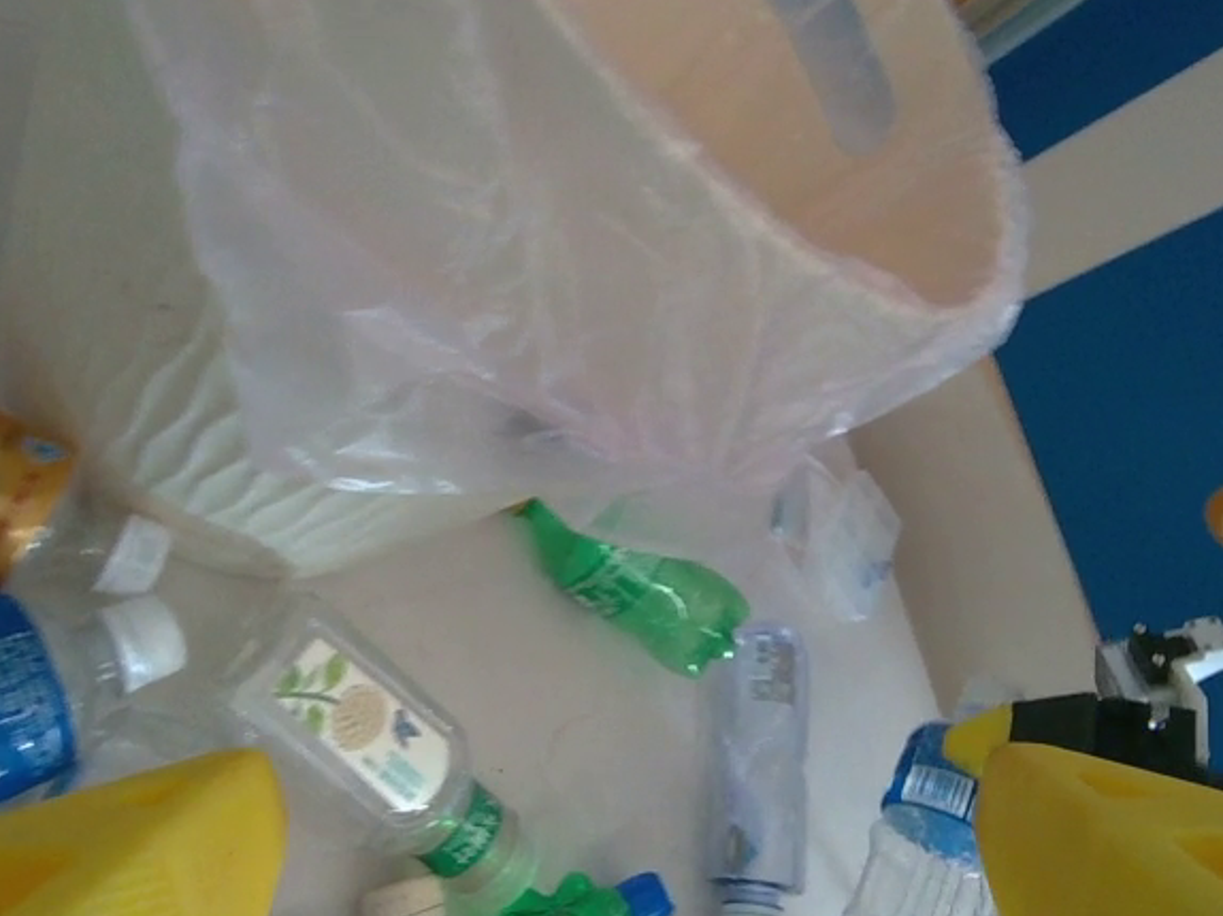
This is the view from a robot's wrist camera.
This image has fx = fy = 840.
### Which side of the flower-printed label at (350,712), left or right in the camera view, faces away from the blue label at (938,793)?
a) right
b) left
b) left

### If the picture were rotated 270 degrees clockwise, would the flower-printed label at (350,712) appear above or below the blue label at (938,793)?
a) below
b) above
a) below

